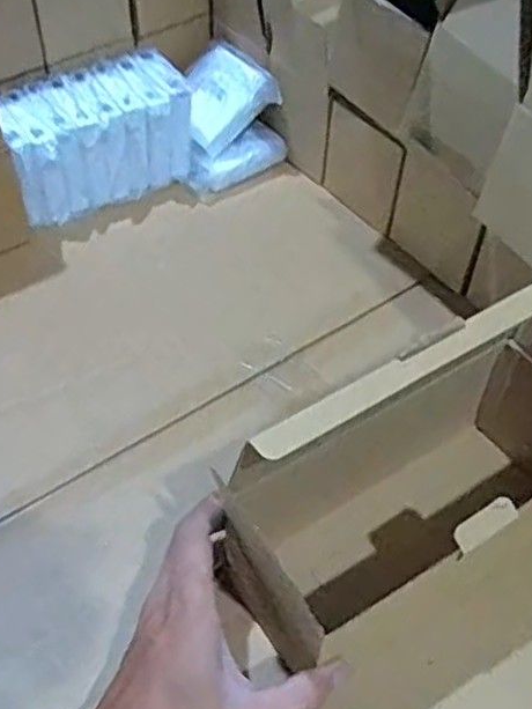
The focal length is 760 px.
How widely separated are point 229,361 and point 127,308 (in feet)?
0.361

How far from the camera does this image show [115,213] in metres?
0.719

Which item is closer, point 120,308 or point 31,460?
point 31,460

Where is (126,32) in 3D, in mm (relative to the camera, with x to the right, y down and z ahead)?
(-135, -309, 732)

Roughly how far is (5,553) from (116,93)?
0.422 metres

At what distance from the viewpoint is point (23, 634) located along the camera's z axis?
44.5 centimetres

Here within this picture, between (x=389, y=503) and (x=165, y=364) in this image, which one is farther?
(x=165, y=364)

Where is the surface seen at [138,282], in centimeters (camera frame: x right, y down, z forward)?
(-11.3, -6.3, 66.1)

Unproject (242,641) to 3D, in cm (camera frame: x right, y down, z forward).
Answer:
(-1.4, 17.2, 44.8)

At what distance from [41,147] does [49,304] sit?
13.5 centimetres

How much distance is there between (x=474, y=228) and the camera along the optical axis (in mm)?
609

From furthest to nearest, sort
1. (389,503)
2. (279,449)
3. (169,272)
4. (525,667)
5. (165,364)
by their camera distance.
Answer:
(169,272) → (165,364) → (389,503) → (525,667) → (279,449)

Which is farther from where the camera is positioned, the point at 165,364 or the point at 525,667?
the point at 165,364

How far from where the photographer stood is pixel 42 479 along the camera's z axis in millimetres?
519

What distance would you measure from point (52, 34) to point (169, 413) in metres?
0.376

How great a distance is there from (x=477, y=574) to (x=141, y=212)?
448 mm

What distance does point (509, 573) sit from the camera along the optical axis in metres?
0.487

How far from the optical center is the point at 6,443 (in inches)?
21.20

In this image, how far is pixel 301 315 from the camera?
0.636 metres

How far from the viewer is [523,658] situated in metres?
0.450

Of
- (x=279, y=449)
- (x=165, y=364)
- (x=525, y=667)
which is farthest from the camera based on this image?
(x=165, y=364)

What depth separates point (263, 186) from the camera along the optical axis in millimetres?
742

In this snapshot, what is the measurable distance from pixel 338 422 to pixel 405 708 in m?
0.199
